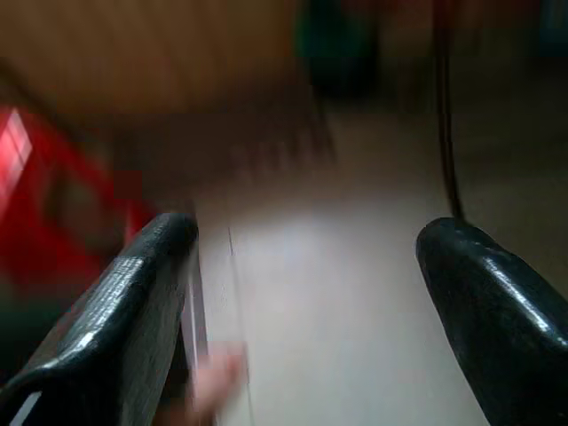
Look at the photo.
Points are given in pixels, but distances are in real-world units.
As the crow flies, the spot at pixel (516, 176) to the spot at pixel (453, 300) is 93 centimetres.
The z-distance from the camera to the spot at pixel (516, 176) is 85 centimetres.
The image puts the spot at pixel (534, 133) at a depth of 89 centimetres.
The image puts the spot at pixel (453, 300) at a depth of 8 centimetres.
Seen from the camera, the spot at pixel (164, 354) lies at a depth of 8 centimetres.
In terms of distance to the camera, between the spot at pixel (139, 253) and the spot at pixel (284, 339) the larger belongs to the spot at pixel (284, 339).
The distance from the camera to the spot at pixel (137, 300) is 6 centimetres.
